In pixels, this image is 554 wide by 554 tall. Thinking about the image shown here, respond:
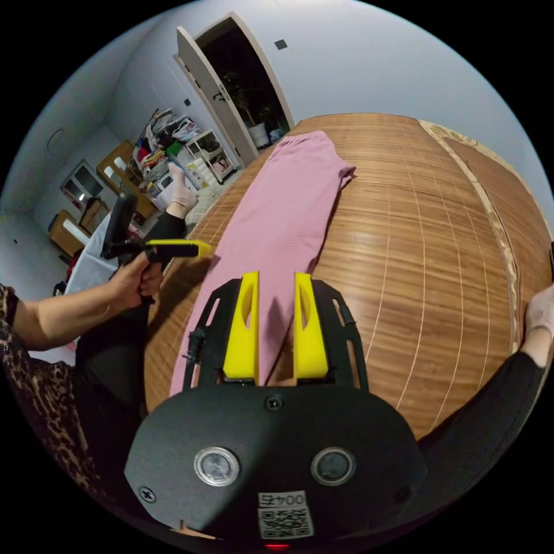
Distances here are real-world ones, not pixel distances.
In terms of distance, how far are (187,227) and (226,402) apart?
2.415 ft

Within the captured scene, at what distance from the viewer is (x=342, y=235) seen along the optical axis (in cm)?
26.4

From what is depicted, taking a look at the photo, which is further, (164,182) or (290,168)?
(164,182)

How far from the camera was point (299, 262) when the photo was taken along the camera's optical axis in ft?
0.838

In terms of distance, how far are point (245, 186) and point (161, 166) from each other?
83.45 inches

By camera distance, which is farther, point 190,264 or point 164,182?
point 164,182

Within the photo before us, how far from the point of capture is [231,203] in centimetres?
44.5

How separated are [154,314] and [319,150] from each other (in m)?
0.687

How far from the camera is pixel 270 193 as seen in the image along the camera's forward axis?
0.372 meters

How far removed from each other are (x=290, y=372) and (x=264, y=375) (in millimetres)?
37

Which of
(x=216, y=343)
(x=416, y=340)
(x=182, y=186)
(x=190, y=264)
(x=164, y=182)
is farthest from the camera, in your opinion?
(x=164, y=182)

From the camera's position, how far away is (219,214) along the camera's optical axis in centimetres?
43.6

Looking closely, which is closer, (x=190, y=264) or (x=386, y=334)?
(x=386, y=334)

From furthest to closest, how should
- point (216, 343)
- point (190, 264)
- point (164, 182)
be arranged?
point (164, 182)
point (190, 264)
point (216, 343)

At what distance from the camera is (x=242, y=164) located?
195.5 centimetres

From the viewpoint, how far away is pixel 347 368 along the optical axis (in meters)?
0.061

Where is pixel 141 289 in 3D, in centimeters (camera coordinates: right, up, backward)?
(-26.2, -1.4, -24.1)

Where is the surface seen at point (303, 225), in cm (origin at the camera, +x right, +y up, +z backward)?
(4.4, 10.4, -28.4)

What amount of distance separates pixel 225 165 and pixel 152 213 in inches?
102.05

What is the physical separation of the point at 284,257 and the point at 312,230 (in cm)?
7.0

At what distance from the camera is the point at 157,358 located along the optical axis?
11.23 inches

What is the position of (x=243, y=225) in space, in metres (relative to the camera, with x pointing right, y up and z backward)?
(-0.081, 0.128, -0.346)

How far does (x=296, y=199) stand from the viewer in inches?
12.78
